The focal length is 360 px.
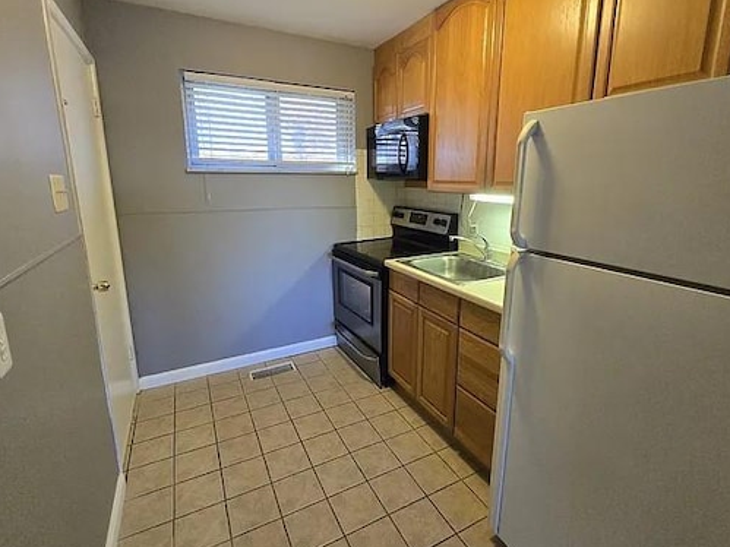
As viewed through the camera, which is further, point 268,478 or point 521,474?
point 268,478

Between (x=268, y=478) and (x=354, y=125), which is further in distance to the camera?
(x=354, y=125)

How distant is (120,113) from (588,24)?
2.51 m

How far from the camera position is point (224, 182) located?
100 inches

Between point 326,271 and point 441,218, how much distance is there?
3.43 feet

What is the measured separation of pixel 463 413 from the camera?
1891 millimetres

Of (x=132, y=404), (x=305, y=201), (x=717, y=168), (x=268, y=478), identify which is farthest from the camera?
(x=305, y=201)

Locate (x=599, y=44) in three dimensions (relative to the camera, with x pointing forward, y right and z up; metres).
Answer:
(1.33, 0.90, 0.89)

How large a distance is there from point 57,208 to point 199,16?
5.62ft

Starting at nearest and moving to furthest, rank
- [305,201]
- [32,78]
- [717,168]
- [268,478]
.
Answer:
[717,168]
[32,78]
[268,478]
[305,201]

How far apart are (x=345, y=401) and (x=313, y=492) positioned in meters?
0.72

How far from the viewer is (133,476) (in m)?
1.90

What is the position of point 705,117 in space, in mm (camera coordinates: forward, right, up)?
(737, 722, 333)

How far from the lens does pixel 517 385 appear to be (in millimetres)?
1306

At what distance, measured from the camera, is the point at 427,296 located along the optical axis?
2044 millimetres

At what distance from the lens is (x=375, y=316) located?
253 centimetres

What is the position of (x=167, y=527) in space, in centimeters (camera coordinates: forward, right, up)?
(164, -84, -107)

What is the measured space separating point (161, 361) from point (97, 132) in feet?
5.08

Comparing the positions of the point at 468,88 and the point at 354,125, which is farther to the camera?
the point at 354,125

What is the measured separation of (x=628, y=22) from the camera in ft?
4.03

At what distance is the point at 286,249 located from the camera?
2.85 meters

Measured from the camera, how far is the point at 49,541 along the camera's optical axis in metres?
0.99

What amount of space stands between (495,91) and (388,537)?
2110mm
